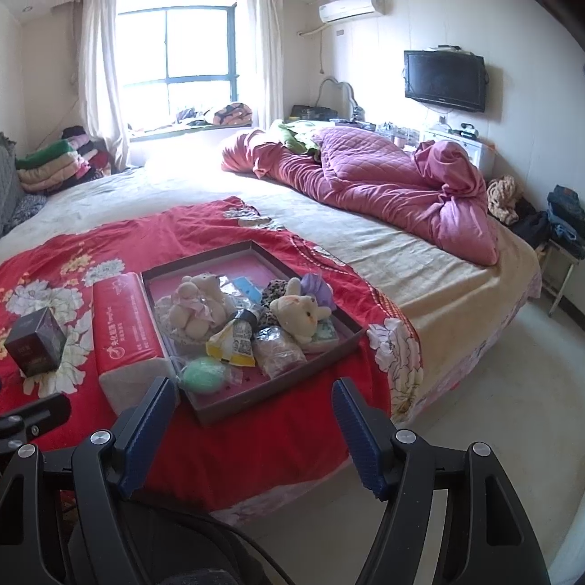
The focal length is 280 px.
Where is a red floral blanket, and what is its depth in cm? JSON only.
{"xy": [172, 225], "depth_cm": 69.8}
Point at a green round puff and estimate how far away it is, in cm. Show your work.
Location: (203, 374)
Edge pixels: (181, 380), (226, 371)
Apparent size = sqrt((226 - 181)^2 + (380 - 371)^2) = 46 px
Physical size ≈ 4.8 cm
Depth = focal length * physical size / apparent size = 280 * 4.8 / 46 = 29.2 cm
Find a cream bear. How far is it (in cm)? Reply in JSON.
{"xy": [194, 306], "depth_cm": 31.4}
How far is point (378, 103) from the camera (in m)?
2.015
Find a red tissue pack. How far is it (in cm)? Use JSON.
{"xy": [127, 320], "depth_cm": 28.4}
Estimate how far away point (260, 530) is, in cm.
54.0
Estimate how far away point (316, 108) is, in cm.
271.5
